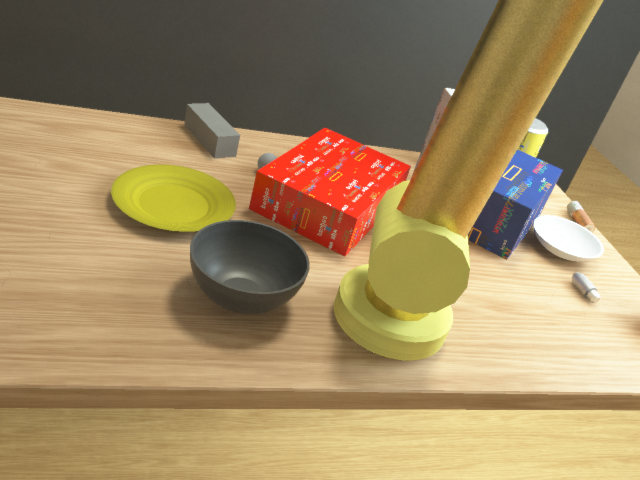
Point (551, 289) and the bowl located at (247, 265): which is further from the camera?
point (551, 289)

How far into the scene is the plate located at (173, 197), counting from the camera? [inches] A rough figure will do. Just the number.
34

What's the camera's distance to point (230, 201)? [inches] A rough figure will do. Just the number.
34

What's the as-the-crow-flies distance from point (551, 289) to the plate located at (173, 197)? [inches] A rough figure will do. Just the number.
21

